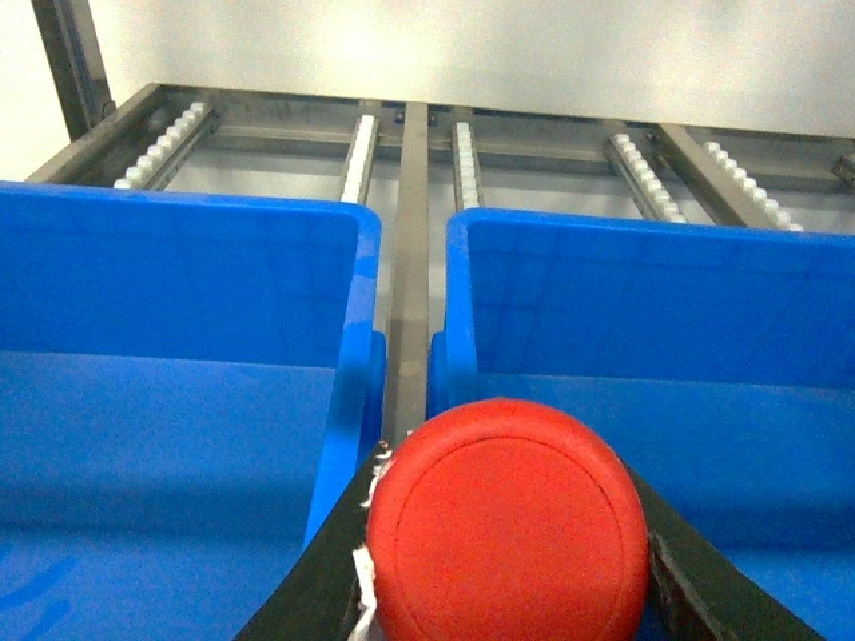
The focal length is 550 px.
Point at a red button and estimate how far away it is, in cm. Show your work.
Pixel: (509, 533)
Edge pixels: (369, 520), (643, 520)
Size in the image = 643 - 369 = 274 px
Physical size ≈ 3.5 cm
Distance from the camera = focal length · physical size / size in the image = 550 · 3.5 / 274 = 7.0 cm
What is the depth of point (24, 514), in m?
0.365
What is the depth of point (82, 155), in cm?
72.4
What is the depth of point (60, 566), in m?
0.343
